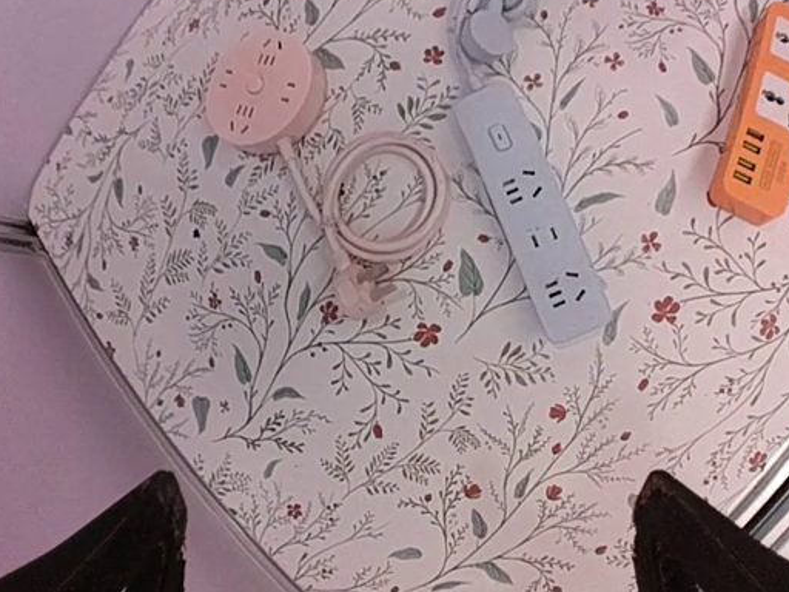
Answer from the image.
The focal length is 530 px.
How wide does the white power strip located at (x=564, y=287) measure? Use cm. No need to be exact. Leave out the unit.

4

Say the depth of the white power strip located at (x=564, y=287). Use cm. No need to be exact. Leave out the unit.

31

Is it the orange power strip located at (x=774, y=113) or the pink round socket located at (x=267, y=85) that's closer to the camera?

orange power strip

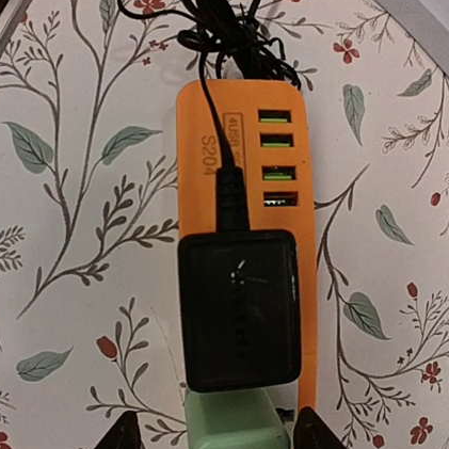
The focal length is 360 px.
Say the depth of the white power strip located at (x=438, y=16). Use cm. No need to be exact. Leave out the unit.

14

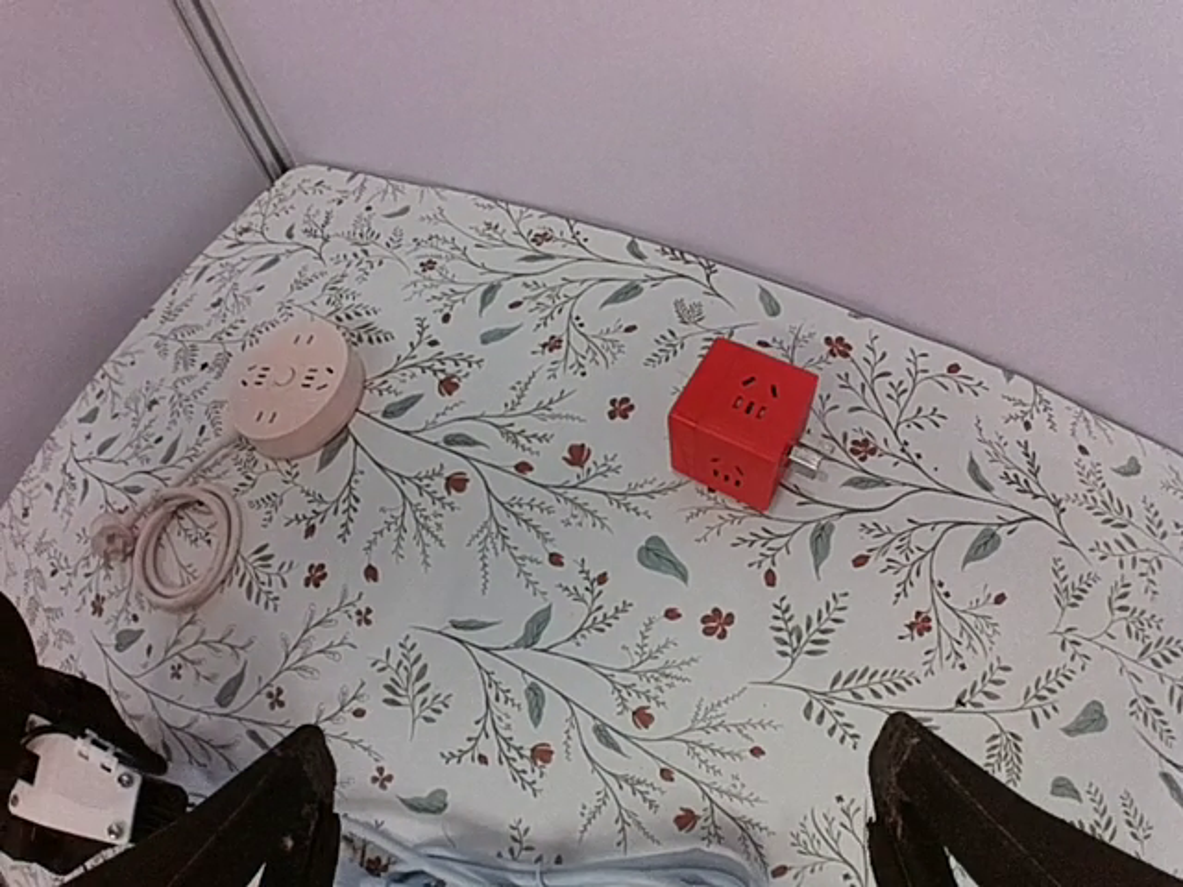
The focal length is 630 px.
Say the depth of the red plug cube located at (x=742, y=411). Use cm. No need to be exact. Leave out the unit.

30

